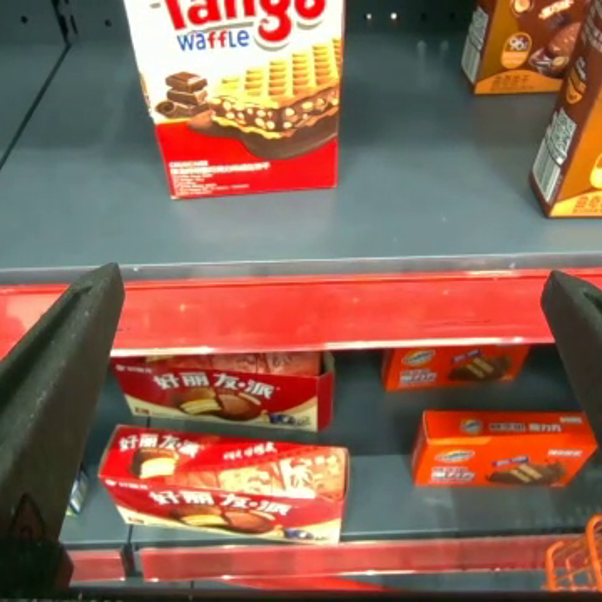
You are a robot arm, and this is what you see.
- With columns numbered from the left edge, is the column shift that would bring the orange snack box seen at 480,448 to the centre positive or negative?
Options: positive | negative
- negative
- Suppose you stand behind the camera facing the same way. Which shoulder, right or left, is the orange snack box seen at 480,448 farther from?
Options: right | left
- left
